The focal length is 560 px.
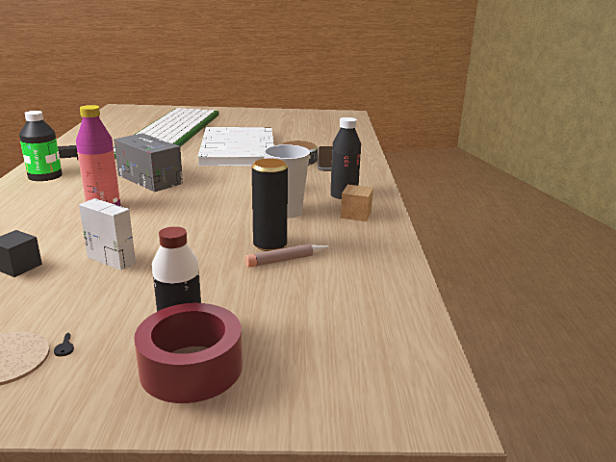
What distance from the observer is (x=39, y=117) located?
1.078 m

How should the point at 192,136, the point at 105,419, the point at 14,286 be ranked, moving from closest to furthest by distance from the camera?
the point at 105,419
the point at 14,286
the point at 192,136

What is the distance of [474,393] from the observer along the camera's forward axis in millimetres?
582

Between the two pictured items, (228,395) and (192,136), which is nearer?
(228,395)

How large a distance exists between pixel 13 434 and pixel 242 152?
81.2 centimetres

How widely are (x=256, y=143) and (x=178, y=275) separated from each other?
722mm

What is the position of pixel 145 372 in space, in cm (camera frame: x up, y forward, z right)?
(-14.0, 56.1, -16.1)

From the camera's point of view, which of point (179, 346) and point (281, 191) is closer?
point (179, 346)

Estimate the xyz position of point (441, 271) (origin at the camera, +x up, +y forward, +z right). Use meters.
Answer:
(-0.188, 2.576, 0.614)

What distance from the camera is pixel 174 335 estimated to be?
62.8 cm

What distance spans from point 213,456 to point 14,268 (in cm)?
43.6

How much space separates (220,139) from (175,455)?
0.925 metres

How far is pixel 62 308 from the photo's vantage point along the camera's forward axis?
0.708m

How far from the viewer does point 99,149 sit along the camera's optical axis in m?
0.930

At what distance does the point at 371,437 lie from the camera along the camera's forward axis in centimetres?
52.4

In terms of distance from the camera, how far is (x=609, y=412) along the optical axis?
1.772 m

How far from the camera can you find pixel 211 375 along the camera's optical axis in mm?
557
